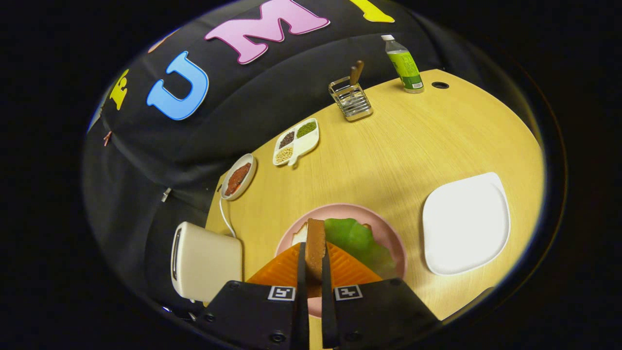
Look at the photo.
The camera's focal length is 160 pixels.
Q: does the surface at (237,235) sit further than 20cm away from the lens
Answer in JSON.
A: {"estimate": true}
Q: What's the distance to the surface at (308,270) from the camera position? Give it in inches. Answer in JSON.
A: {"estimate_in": 4.1}
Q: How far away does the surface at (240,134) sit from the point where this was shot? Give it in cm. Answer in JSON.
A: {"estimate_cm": 59.9}
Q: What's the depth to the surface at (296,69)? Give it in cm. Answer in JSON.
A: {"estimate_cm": 39.6}
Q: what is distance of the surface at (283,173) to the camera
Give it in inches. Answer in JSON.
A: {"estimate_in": 16.5}
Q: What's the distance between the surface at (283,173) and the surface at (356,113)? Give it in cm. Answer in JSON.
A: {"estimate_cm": 25.6}
